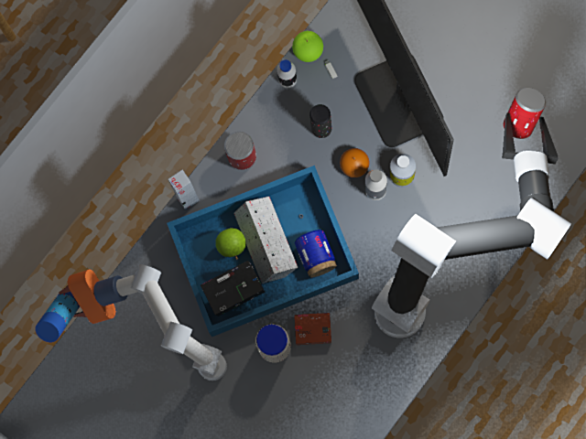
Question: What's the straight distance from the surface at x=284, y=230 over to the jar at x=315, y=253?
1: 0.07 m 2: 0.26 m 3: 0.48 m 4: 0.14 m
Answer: 4

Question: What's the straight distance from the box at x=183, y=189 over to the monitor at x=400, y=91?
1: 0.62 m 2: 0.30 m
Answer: 1

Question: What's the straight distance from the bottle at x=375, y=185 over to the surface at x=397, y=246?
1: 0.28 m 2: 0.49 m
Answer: 2

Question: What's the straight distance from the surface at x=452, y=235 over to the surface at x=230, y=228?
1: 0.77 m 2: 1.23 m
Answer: 1

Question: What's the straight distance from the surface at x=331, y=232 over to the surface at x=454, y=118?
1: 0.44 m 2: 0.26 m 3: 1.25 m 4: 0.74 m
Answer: 1

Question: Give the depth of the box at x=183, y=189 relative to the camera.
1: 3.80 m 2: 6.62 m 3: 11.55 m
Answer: 1

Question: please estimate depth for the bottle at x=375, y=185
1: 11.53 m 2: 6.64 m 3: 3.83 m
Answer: 3

